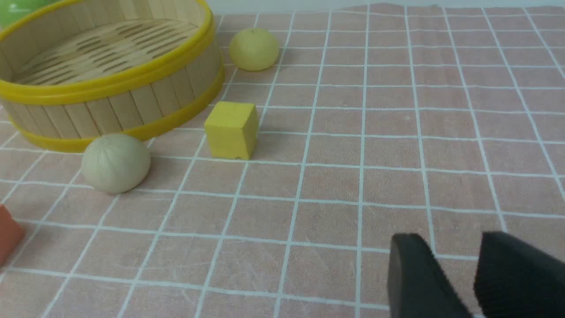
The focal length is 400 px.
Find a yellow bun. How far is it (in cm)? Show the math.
Pixel: (253, 49)
Opposite edges: (228, 49), (279, 49)
Size in pixels = 279 − 228 = 51 px
Real size ≈ 5.6 cm
Distance = focal length × real size ÷ size in pixels = 400 × 5.6 ÷ 51 = 43.9 cm
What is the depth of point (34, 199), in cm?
33.4
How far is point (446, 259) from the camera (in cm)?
25.8
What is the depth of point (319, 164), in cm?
33.4
